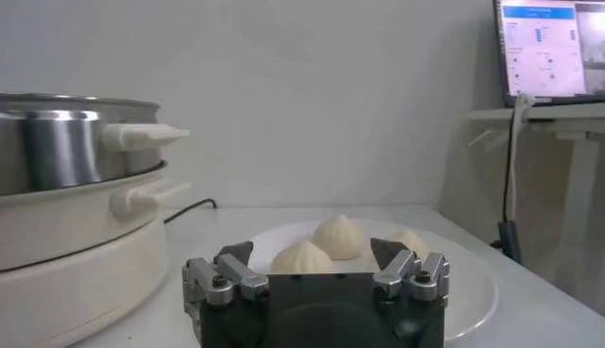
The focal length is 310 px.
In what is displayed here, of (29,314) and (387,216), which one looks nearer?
(29,314)

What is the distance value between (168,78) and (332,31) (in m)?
0.374

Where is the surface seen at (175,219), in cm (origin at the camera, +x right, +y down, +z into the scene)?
(-26.3, 8.2, 63.3)

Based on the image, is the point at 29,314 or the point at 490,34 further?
the point at 490,34

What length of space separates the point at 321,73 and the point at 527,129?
447 millimetres

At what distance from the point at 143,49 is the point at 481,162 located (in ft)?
2.754

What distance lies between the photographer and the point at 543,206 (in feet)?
2.635

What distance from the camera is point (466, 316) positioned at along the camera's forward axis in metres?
0.307

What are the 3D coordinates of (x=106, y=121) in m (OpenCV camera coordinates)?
(-0.177, -0.052, 0.277)

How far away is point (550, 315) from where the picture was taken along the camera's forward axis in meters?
0.322

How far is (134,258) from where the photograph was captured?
31.4 centimetres

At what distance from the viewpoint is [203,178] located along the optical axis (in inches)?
28.08

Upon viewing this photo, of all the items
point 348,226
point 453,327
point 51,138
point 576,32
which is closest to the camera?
point 51,138

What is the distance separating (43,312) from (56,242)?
5.7 centimetres

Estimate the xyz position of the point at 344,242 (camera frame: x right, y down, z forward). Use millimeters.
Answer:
(58, 91, 453)

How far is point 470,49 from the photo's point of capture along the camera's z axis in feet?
2.444

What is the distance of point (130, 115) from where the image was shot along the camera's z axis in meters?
0.304

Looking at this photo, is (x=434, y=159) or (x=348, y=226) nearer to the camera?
(x=348, y=226)

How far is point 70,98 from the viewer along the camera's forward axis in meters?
0.250

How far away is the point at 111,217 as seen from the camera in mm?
286

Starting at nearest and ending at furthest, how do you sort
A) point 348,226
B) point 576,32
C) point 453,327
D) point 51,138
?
1. point 51,138
2. point 453,327
3. point 348,226
4. point 576,32

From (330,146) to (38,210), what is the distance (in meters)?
0.576

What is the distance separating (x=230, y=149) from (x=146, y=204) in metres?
0.424
